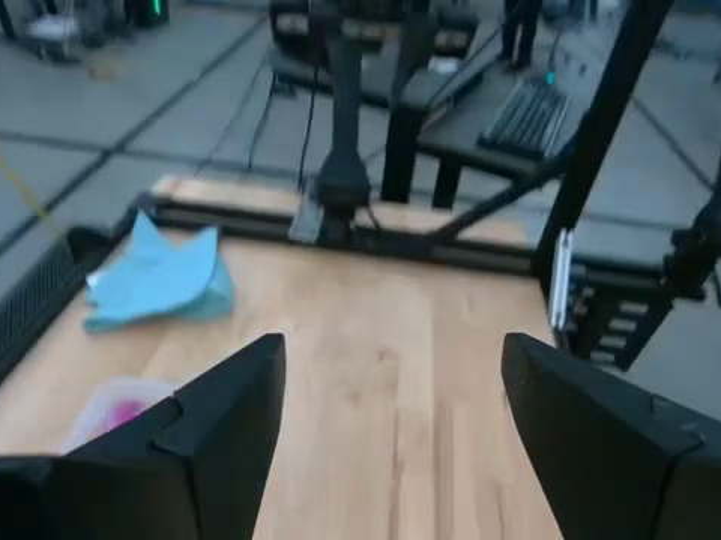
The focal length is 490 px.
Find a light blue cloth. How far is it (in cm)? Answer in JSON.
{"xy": [167, 279], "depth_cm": 73.6}
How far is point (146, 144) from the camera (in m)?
2.87
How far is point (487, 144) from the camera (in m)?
1.09
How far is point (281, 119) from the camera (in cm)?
335.3
